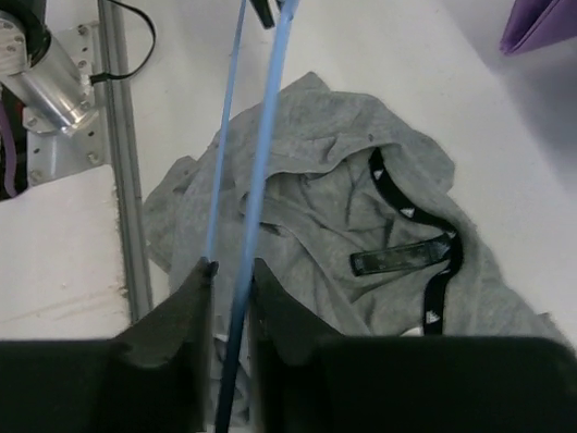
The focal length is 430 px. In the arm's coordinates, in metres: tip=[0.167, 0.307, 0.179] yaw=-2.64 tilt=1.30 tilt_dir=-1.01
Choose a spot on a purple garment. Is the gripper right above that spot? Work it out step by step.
Purple garment: at (544, 12)
Spot straight below the gripper: (282, 341)
Error right in the picture ~ 0.212 m
Error up in the picture ~ 0.213 m
Picture right, in the arm's axes = (cos(yaw), sin(yaw)) = (cos(-2.64), sin(-2.64)) = (-0.877, -0.481)
Picture up, in the arm's axes = (-sin(yaw), cos(yaw)) = (0.481, -0.877)
Move = error right * picture right + error up * picture up = 0.212 * (-0.877, -0.481) + 0.213 * (0.481, -0.877) = (-0.083, -0.289) m
Goal = tip + move = (0.167, 0.307) + (-0.083, -0.289) = (0.084, 0.018) m
Length of the move = sqrt((-0.083)**2 + (-0.289)**2) = 0.301 m
Lined up (within 0.02 m)? 0.301 >= 0.02, so no
